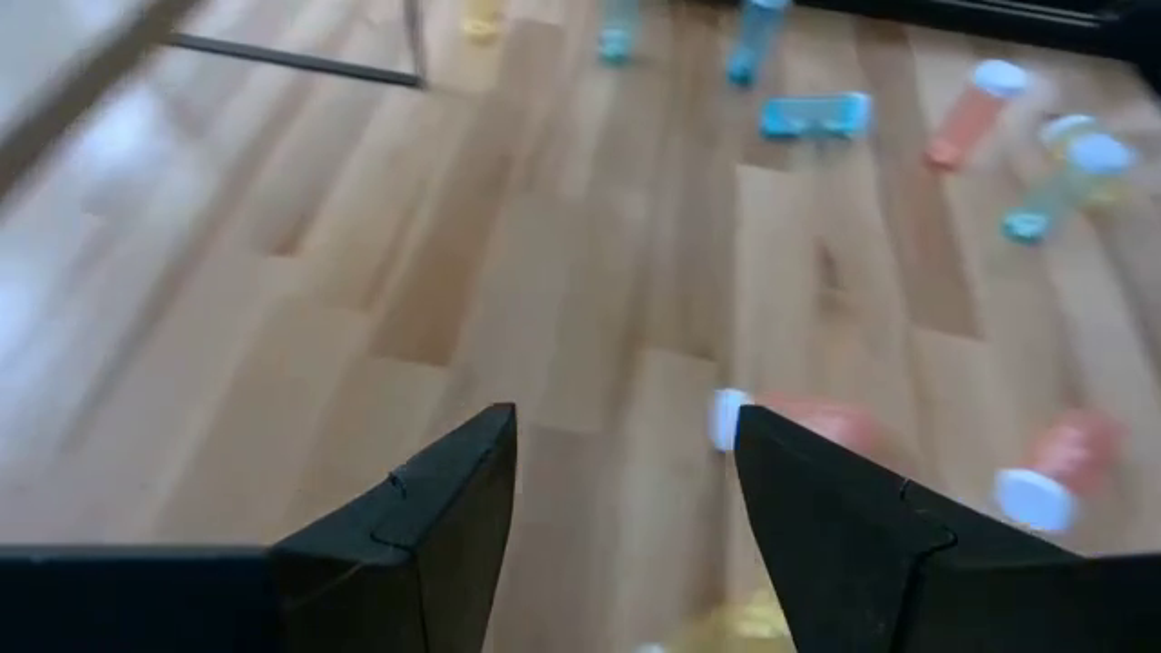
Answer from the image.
Q1. I'm wondering whether the pink bottle at (998, 84) is less wide than 1.4cm.
1) No
2) Yes
A1. 1)

Q2. Which is closer to the camera if you compare the pink bottle at (998, 84) and the blue bottle at (755, 35)?
1) the blue bottle
2) the pink bottle
A2. 2)

